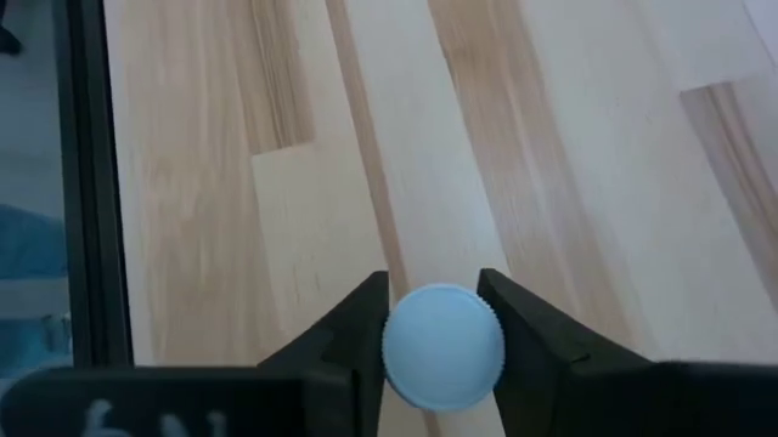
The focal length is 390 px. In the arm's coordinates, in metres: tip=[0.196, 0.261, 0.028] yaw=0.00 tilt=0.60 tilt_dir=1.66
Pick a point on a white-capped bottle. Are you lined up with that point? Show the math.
White-capped bottle: at (443, 346)
Where the gripper would land, going straight down: (432, 287)
Error right in the image ≈ 0.001 m
Error up in the image ≈ -0.014 m
Image right, in the arm's axes = (cos(yaw), sin(yaw)) = (cos(0.00), sin(0.00)) = (1.000, 0.000)
Image up, in the arm's axes = (-sin(yaw), cos(yaw)) = (0.000, 1.000)
Move = error right × image right + error up × image up = 0.001 × (1.000, 0.000) + (-0.014) × (0.000, 1.000) = (0.001, -0.014) m
New position = tip + move = (0.196, 0.261) + (0.001, -0.014) = (0.197, 0.247) m
Distance to move = √(0.001² + (-0.014)²) = 0.014 m
Lined up (within 0.02 m)? 0.014 < 0.02, so yes
